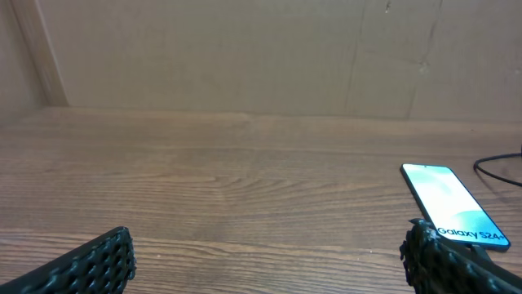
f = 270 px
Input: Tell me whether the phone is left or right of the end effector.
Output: right
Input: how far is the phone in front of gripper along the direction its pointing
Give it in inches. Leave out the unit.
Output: 7.8
